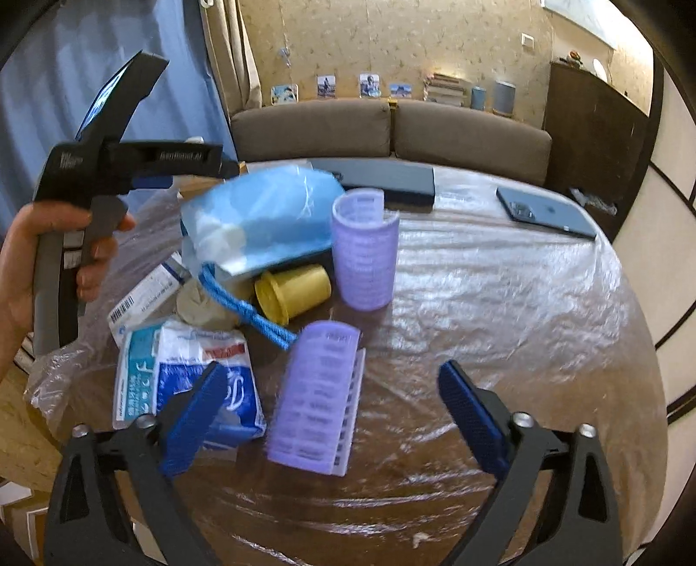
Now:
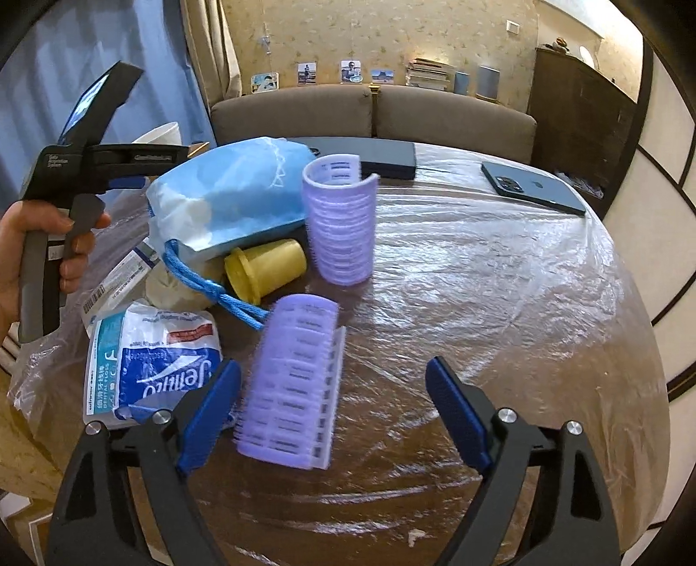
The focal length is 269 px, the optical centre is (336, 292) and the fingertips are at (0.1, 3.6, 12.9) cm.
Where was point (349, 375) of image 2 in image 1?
[367, 393]
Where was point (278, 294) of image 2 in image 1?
[305, 319]
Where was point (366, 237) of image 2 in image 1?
[388, 269]
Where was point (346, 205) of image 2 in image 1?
[370, 241]
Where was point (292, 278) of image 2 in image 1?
[318, 303]
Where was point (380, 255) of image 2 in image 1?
[399, 282]
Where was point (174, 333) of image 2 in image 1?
[209, 350]
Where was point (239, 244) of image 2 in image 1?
[269, 267]
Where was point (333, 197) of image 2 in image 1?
[359, 233]
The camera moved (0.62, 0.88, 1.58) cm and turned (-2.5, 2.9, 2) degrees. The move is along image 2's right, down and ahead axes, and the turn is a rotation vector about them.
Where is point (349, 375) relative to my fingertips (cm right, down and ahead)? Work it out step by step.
Match in image 1: (367, 393)
Lens distortion: small
Corrected for the turn = (367, 393) rotated by (2.5, -2.9, -2) degrees = (356, 378)
Shift in x = 356 - 349 = 7 px, too small to triangulate
Estimated depth ~ 14.4 cm
Right of the camera ~ 0.7 cm
Down from the camera ~ 4.6 cm
From the fingertips = (right, down, depth) - fingertips = (0.7, 4.6, 14.4) - (0.1, 3.6, 12.9) = (0.6, 1.0, 1.5) cm
Would closing now pinch that exact spot? maybe
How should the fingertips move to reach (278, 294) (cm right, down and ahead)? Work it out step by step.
Match in image 1: (305, 319)
Lens distortion: too large to triangulate
Estimated depth ~ 17.9 cm
Right of the camera = (x - centre x) * depth / focal length = (278 - 336) * 17.9 / 269 = -3.9 cm
Down from the camera = (y - centre y) * depth / focal length = (294 - 292) * 17.9 / 269 = 0.1 cm
From the fingertips = (right, down, depth) - fingertips = (-3.9, 0.1, 17.9) - (0.1, 3.6, 12.9) = (-4.0, -3.5, 5.0) cm
Would closing now pinch that exact spot? no
